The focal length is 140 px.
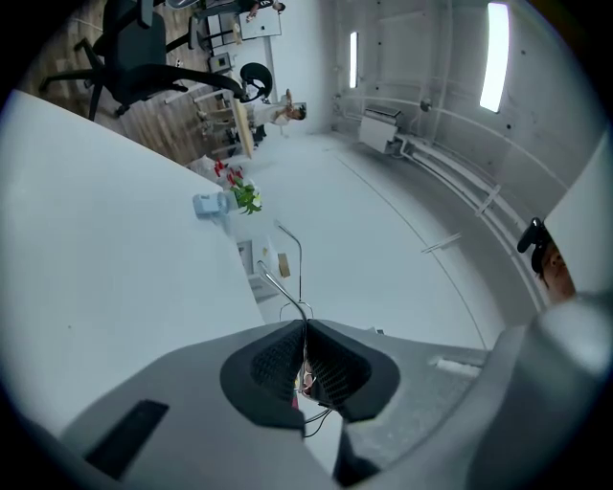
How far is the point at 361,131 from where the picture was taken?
239.9 centimetres

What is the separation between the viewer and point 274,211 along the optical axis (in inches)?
60.56

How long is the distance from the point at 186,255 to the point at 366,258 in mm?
1132

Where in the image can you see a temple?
[280, 285]

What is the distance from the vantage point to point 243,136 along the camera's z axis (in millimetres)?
1329

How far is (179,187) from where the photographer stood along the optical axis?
22.9 centimetres

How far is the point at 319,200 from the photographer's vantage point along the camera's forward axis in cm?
161.0

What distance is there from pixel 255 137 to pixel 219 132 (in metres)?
1.155

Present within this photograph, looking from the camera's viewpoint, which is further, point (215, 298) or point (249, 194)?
point (249, 194)

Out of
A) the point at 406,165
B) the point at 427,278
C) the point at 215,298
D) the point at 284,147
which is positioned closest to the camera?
the point at 215,298

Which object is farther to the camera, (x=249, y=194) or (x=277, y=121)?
(x=277, y=121)

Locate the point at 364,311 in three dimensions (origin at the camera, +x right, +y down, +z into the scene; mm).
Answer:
(385, 420, 863)

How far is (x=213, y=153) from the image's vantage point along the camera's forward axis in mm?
2047

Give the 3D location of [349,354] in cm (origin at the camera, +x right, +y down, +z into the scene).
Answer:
(2.2, 5.3, 6.0)

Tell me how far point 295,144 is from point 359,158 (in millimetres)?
1677

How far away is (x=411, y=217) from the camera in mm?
1368

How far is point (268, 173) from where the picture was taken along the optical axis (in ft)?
7.042

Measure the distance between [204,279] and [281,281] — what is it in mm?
657
